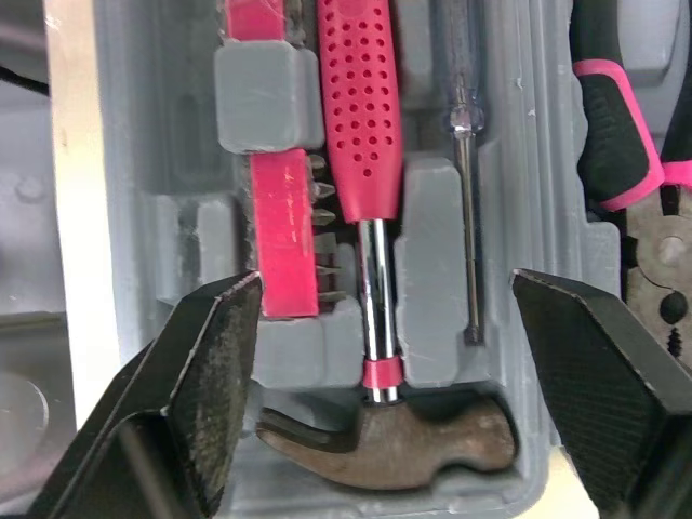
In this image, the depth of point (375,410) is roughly 12 cm.
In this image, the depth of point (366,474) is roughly 12 cm.
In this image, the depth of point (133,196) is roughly 12 cm.
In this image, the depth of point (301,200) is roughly 12 cm.
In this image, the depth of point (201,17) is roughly 12 cm.
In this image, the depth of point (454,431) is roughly 12 cm.
